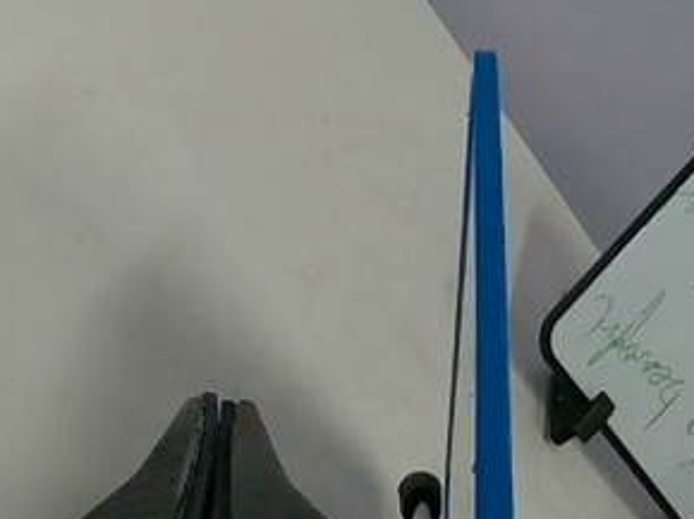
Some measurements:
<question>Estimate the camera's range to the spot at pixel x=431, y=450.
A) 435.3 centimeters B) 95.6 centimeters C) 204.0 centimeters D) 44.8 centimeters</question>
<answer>D)</answer>
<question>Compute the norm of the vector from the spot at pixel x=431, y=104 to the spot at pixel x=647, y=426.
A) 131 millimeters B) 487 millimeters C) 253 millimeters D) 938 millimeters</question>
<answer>C)</answer>
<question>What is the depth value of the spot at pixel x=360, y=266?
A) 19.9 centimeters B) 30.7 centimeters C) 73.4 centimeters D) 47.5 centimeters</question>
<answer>D)</answer>
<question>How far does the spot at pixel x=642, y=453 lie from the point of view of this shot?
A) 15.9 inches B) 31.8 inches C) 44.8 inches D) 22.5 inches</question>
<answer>D)</answer>
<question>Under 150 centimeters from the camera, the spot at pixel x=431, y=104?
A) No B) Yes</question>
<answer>B)</answer>
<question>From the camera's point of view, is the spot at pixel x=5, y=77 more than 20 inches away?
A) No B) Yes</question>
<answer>A)</answer>
